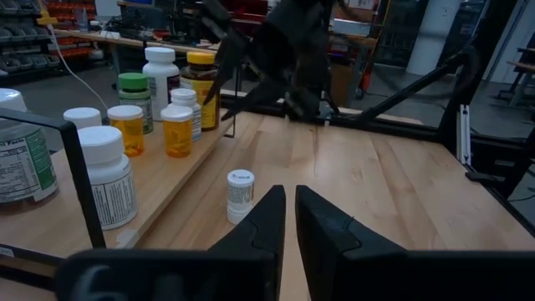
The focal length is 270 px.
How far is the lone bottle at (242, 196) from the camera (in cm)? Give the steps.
Real size: about 3.2 cm
Edge pixels: (227, 196), (252, 196)
Apparent size = 252 - 227 = 25 px
Depth = focal length * real size / apparent size = 270 * 3.2 / 25 = 34.6 cm
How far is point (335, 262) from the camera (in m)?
0.064
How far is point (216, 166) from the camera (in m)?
0.485
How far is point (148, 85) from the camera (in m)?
0.454
